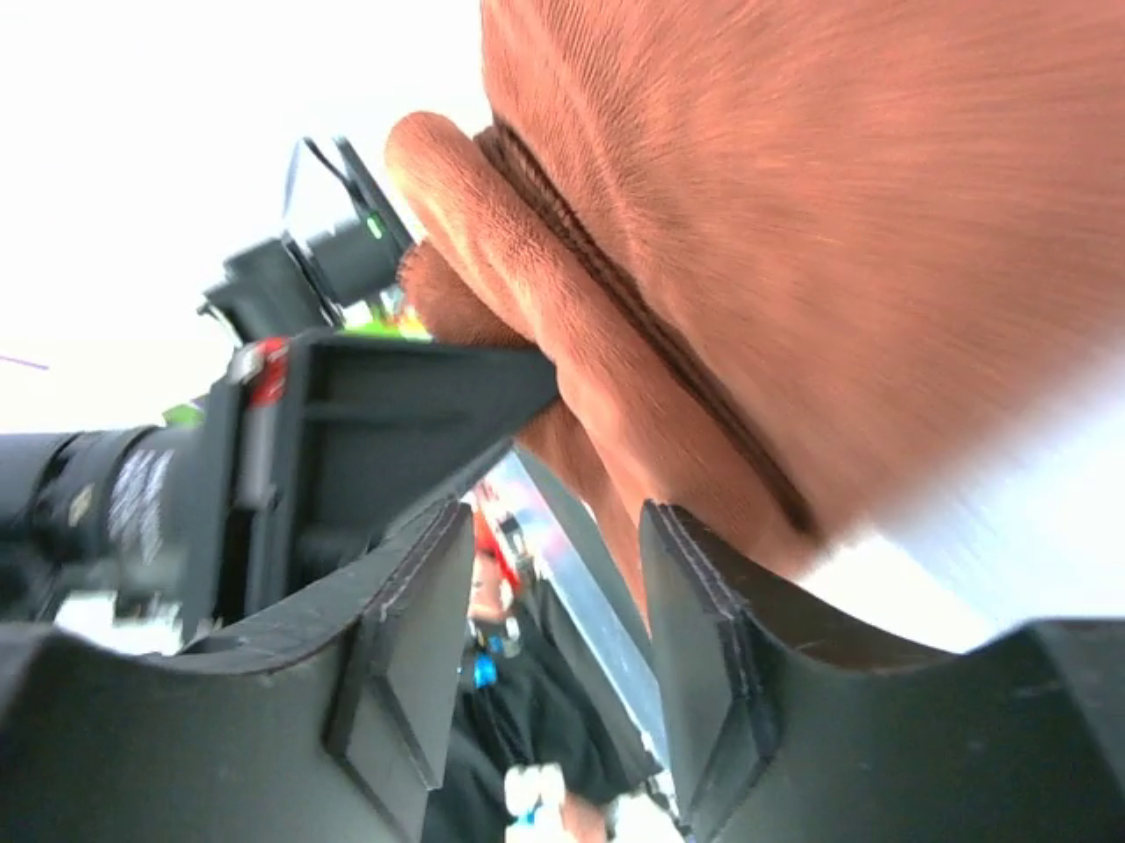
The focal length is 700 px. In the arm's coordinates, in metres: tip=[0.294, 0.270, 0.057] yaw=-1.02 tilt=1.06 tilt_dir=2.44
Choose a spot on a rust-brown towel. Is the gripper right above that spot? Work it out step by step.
Rust-brown towel: at (739, 229)
Spot straight below the gripper: (627, 460)
Gap right in the picture ≈ -0.009 m (measured parallel to the ground, though from here the point appears right of the landing spot)
Gap up in the picture ≈ 0.054 m
Picture right, in the arm's axes = (cos(yaw), sin(yaw)) = (cos(-1.02), sin(-1.02)) = (0.523, -0.852)
Picture up, in the arm's axes = (-sin(yaw), cos(yaw)) = (0.852, 0.523)
Move = gap right × picture right + gap up × picture up = -0.009 × (0.523, -0.852) + 0.054 × (0.852, 0.523) = (0.041, 0.036) m
New position = tip + move = (0.294, 0.270) + (0.041, 0.036) = (0.335, 0.306) m
Length of the move = √(0.041² + 0.036²) = 0.055 m
Lined up (within 0.02 m)? 0.055 ≥ 0.02, so no
